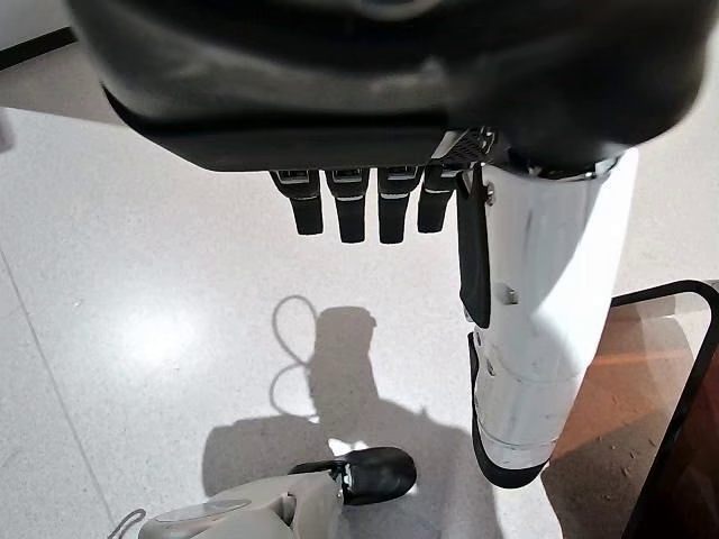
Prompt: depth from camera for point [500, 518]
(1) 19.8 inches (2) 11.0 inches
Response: 1

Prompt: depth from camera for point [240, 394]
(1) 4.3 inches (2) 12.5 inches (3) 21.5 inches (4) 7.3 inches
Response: 3

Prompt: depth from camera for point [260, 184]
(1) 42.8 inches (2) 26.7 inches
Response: 2

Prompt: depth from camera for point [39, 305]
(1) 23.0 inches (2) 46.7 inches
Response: 1

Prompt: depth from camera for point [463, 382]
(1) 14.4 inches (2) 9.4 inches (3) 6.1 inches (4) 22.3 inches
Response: 4

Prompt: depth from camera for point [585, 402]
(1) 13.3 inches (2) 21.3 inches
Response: 2

